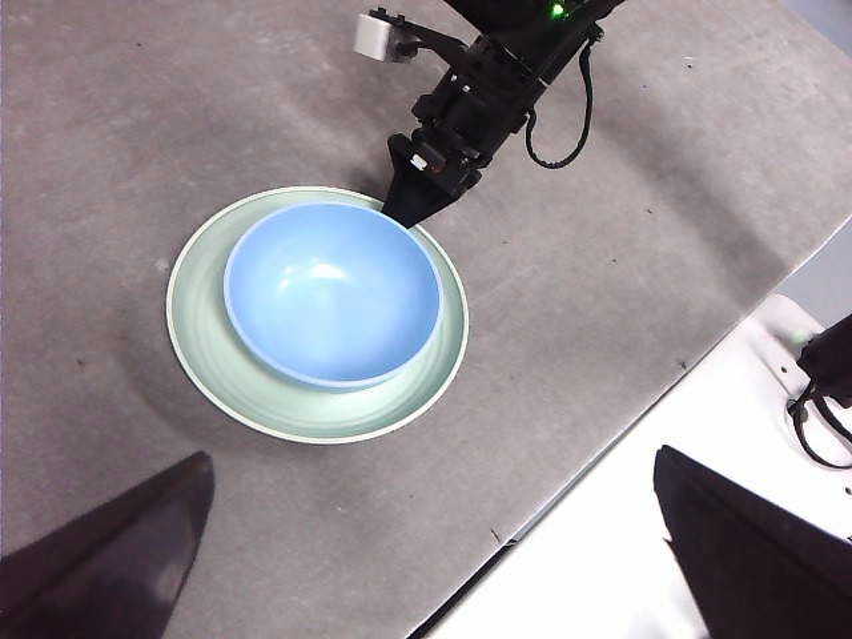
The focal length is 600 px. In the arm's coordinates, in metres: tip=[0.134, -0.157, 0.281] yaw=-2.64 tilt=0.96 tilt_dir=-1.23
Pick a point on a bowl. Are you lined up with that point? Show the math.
Bowl: pixel (334, 294)
Going straight down, the gripper lands at: (331, 630)
Offset right in the picture ≈ -0.020 m
Offset up in the picture ≈ 0.214 m
Picture right, in the arm's axes = (cos(yaw), sin(yaw)) = (cos(-2.64), sin(-2.64)) = (-0.877, -0.481)
Picture up, in the arm's axes = (-sin(yaw), cos(yaw)) = (0.481, -0.877)
Move = offset right · picture right + offset up · picture up = -0.020 · (-0.877, -0.481) + 0.214 · (0.481, -0.877) = (0.120, -0.178) m
Target = tip + move = (0.134, -0.157) + (0.120, -0.178) = (0.254, -0.335) m
Length of the move = √(0.120² + (-0.178)²) = 0.215 m
Lined up (within 0.02 m)? 0.215 ≥ 0.02, so no
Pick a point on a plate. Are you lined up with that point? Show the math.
Plate: pixel (214, 361)
Going straight down, the gripper lands at: (331, 630)
Offset right in the picture ≈ -0.089 m
Offset up in the picture ≈ 0.148 m
Picture right, in the arm's axes = (cos(yaw), sin(yaw)) = (cos(-2.64), sin(-2.64)) = (-0.877, -0.481)
Picture up, in the arm's axes = (-sin(yaw), cos(yaw)) = (0.481, -0.877)
Move = offset right · picture right + offset up · picture up = -0.089 · (-0.877, -0.481) + 0.148 · (0.481, -0.877) = (0.149, -0.087) m
Target = tip + move = (0.134, -0.157) + (0.149, -0.087) = (0.283, -0.244) m
Length of the move = √(0.149² + (-0.087)²) = 0.173 m
Lined up (within 0.02 m)? 0.173 ≥ 0.02, so no
